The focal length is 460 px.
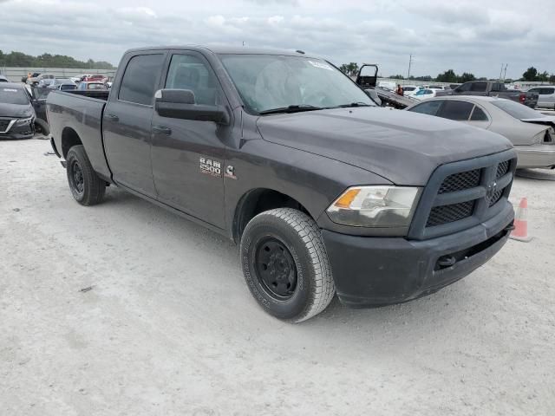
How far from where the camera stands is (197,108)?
333 centimetres

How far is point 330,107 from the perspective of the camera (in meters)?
3.84

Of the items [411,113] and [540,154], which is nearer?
[411,113]

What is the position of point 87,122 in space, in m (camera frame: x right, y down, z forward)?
(-2.24, -1.00, 5.36)

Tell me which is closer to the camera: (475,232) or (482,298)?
(475,232)

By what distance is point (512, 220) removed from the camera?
3.38 metres

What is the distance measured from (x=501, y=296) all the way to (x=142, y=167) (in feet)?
11.3

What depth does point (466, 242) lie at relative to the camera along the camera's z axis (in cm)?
281

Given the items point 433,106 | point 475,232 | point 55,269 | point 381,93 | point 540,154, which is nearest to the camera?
point 475,232

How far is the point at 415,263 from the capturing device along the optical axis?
260 cm

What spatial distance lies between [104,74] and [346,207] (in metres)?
52.1

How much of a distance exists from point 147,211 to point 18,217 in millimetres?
1497

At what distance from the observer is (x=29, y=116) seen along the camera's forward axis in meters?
12.5

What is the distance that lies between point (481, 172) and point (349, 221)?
100 centimetres

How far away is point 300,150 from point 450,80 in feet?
230

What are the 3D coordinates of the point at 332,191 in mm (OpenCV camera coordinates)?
(324, -94, 2689)

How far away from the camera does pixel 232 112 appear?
348 centimetres

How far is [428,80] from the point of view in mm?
76938

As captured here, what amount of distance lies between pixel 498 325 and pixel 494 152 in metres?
1.26

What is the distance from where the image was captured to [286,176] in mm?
2973

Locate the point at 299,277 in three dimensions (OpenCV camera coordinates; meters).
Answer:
(0.14, 0.46, 2.99)

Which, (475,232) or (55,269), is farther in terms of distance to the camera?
(55,269)

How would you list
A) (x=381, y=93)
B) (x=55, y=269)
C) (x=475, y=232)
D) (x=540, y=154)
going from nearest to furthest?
(x=475, y=232) → (x=55, y=269) → (x=540, y=154) → (x=381, y=93)
